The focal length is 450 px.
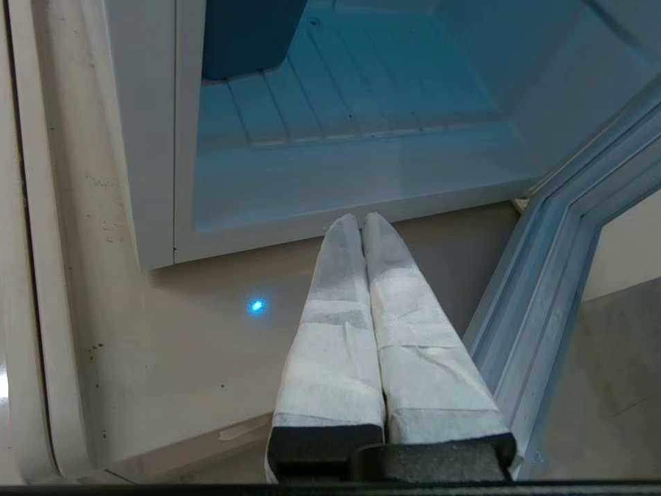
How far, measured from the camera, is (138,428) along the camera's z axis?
0.879 ft

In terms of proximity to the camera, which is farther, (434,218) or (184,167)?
(434,218)

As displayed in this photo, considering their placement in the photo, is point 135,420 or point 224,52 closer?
point 135,420

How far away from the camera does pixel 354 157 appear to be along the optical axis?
1.186 feet

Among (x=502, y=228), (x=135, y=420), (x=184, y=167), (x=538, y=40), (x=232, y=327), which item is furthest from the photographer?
(x=502, y=228)

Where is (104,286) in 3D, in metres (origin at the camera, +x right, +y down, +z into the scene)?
(-0.155, 0.026, 0.303)

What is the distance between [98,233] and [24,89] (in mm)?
129

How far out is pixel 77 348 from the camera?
0.869 feet

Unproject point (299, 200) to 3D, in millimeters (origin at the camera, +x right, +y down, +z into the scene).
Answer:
(-23, -34, 325)

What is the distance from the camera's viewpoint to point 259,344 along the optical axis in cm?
31.6

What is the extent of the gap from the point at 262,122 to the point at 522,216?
0.849ft

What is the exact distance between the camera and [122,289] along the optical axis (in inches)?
12.01

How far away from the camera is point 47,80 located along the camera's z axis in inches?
14.14

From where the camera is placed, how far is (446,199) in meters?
0.392

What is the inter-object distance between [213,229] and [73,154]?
14.0cm

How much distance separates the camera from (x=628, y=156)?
1.093 feet

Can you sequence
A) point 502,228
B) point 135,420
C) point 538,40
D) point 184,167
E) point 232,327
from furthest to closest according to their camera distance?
point 502,228, point 538,40, point 232,327, point 135,420, point 184,167

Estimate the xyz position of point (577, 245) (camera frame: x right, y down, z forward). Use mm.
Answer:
(217, -2, 395)

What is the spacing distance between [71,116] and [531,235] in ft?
1.316

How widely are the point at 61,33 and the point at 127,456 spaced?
36.2 centimetres

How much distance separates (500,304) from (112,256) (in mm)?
300

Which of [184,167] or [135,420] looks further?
[135,420]

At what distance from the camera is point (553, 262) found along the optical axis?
0.385 m
